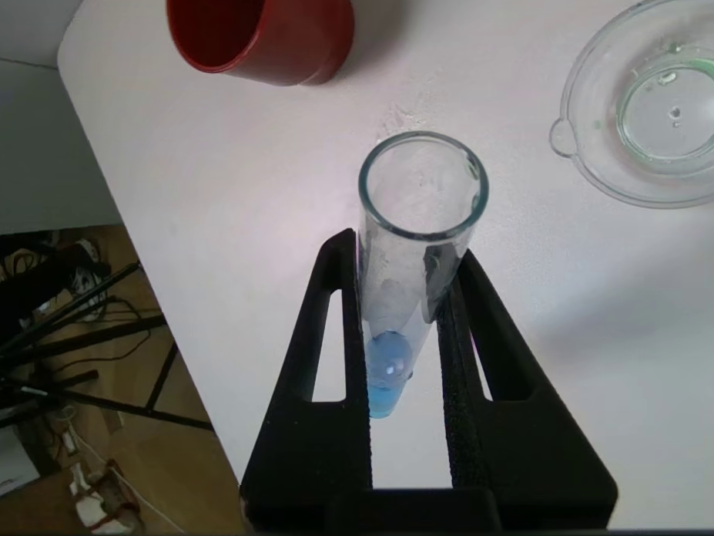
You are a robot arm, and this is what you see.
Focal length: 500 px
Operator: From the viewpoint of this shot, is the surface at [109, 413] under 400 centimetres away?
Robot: Yes.
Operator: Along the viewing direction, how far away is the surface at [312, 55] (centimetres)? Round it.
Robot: Approx. 30 centimetres.
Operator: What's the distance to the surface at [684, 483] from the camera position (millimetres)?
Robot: Approx. 259 millimetres.
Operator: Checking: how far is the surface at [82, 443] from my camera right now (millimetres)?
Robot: Approx. 2288 millimetres.
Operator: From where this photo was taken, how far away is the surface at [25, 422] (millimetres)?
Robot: Approx. 2344 millimetres.
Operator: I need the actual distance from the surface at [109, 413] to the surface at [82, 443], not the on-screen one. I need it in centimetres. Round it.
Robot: Approx. 33 centimetres.
